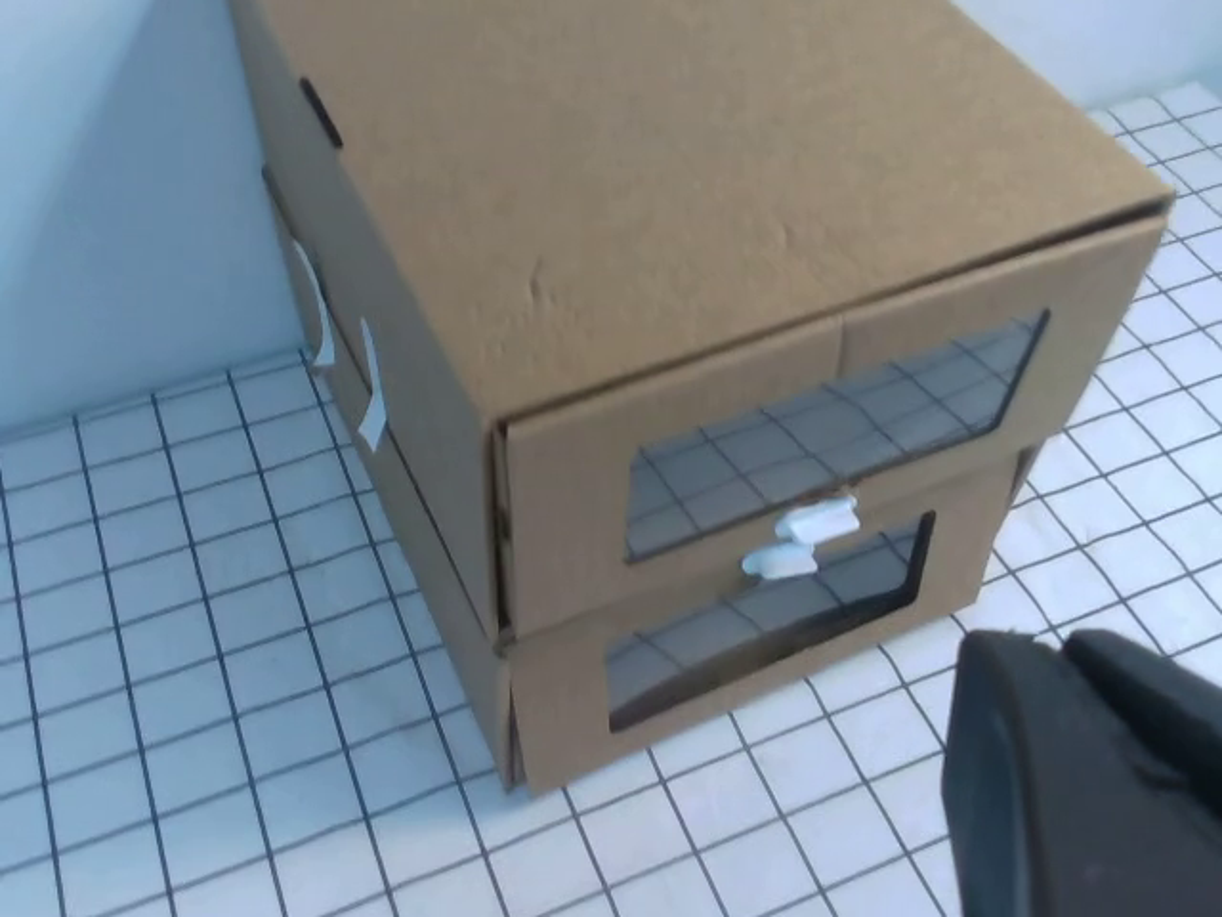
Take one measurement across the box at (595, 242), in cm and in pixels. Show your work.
True size: about 33.3 cm
Opposite edges: (342, 333), (1042, 84)
Apparent size = sqrt((1042 - 342)^2 + (333 - 84)^2) = 743 px
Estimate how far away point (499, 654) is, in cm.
46.9
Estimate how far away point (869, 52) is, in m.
0.497
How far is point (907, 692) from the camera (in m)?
0.627
